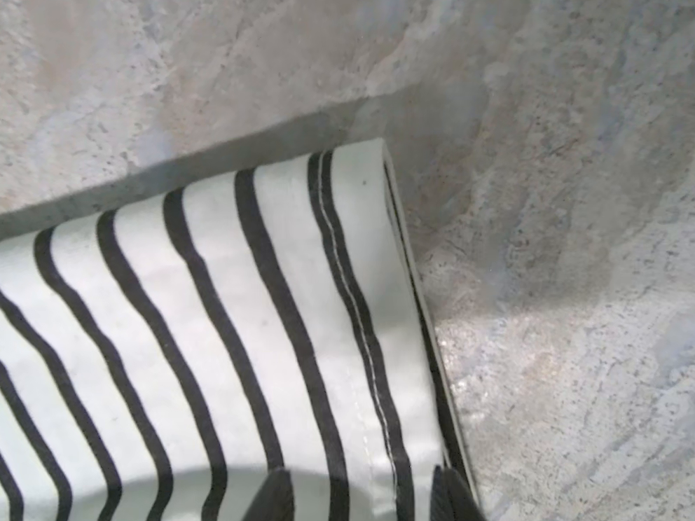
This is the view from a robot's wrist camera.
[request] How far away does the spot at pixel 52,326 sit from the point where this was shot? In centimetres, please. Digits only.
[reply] 12.9
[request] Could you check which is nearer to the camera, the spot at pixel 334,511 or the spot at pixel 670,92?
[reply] spot at pixel 670,92
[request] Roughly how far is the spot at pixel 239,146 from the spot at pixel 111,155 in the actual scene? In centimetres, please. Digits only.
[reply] 3.3
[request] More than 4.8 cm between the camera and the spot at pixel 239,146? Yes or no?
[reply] yes
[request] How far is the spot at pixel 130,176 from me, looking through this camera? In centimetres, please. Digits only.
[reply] 11.9
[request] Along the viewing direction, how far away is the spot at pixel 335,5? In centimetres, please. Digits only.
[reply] 9.9
